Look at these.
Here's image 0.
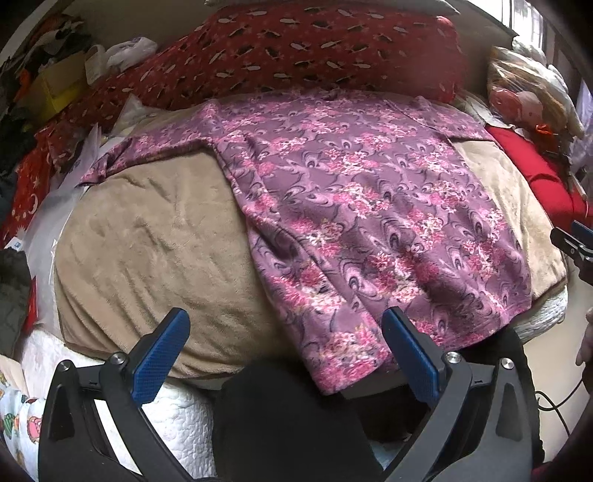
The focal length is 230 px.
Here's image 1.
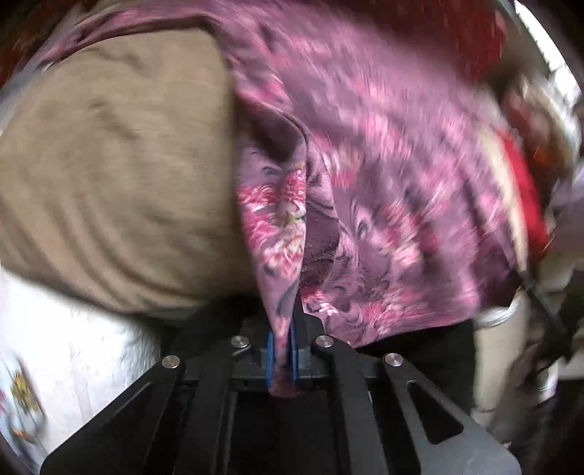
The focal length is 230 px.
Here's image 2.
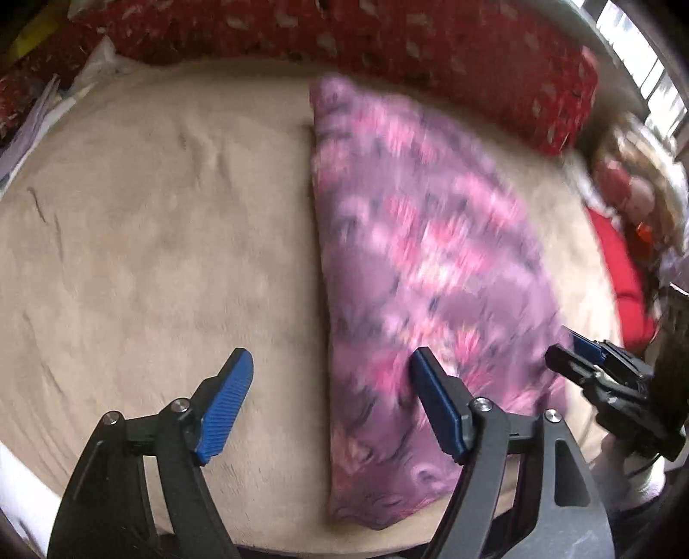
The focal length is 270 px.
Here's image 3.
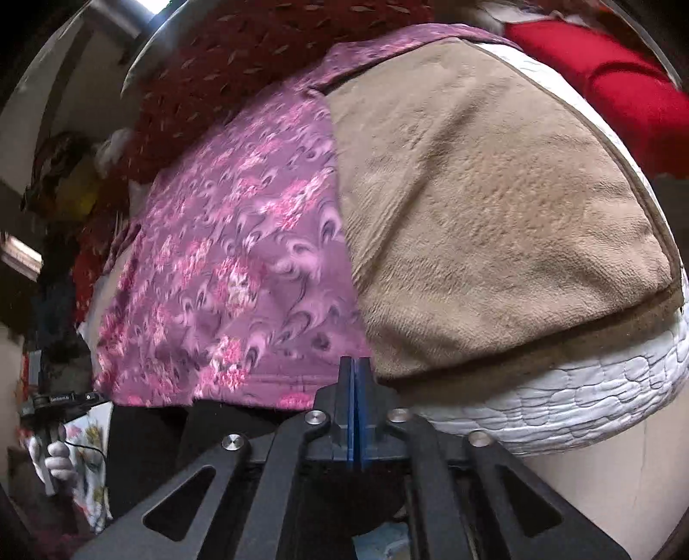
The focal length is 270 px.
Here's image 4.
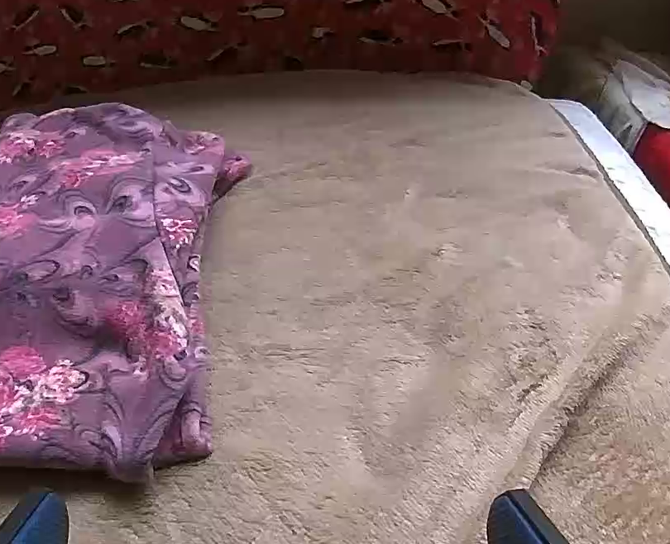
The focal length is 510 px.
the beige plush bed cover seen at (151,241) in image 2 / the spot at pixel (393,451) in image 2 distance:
20.0 cm.
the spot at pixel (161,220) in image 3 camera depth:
33.7 cm.
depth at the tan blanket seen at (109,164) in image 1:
13.9 cm.
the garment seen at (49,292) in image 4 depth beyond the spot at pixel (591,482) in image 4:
4.4 cm.
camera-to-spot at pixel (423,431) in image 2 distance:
10.3 cm.
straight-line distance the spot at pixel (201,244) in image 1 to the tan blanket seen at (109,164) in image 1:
11.1 cm.
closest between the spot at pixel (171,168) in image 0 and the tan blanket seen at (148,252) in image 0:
The tan blanket seen at (148,252) in image 0.
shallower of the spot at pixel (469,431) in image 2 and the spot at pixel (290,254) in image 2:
The spot at pixel (469,431) in image 2.
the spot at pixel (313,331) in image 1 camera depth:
9.2 cm.
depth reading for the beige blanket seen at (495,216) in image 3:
13.1 cm.
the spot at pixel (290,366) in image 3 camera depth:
14.6 cm.
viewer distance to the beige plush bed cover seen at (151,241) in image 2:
15.7 cm.
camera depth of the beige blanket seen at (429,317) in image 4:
26.1 cm.
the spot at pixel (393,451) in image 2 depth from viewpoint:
9.9 cm.
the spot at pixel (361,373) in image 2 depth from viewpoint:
11.2 cm.
